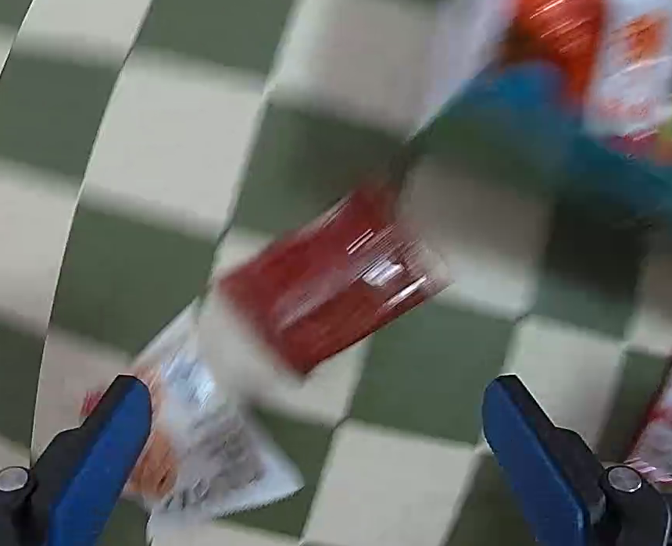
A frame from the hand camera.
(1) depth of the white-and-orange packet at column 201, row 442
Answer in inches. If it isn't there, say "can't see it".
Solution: about 9 inches
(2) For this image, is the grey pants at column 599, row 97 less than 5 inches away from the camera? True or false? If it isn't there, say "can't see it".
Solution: can't see it
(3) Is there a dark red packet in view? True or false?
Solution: true
